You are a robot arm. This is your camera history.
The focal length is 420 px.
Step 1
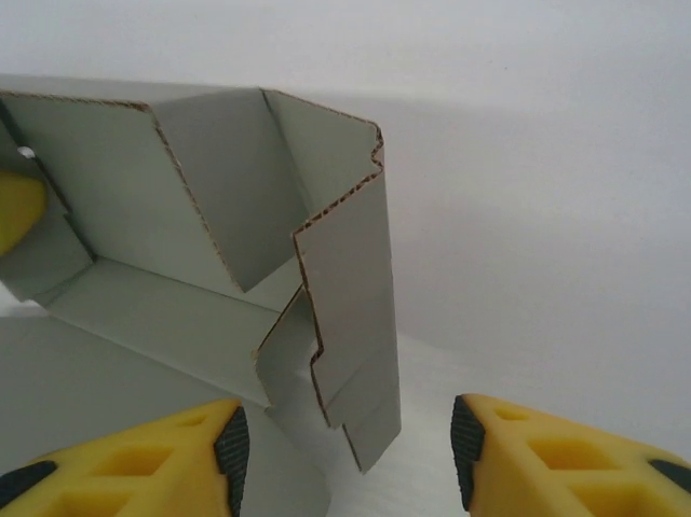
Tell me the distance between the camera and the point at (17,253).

19.1 cm.

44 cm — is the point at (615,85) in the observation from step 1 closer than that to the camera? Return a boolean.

True

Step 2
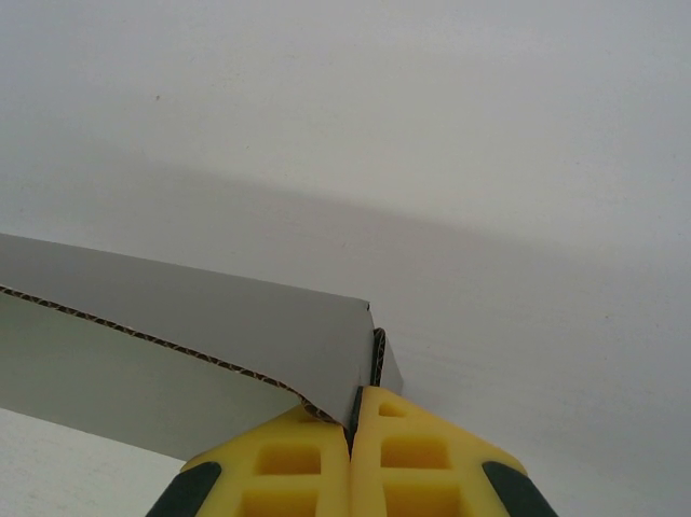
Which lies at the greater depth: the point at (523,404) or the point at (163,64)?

The point at (163,64).

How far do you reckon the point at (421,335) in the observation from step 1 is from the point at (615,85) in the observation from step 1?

16.2 cm.

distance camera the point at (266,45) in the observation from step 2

29.0 cm.

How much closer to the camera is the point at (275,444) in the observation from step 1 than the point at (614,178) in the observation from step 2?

3.6 cm.

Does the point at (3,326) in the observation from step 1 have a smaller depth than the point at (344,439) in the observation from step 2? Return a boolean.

False

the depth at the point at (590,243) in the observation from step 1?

18.7 cm.

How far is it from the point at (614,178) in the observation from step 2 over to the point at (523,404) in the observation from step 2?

12.7 cm.

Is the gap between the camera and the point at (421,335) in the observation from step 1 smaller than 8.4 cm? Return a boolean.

False

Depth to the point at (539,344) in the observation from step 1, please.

17.7 cm.

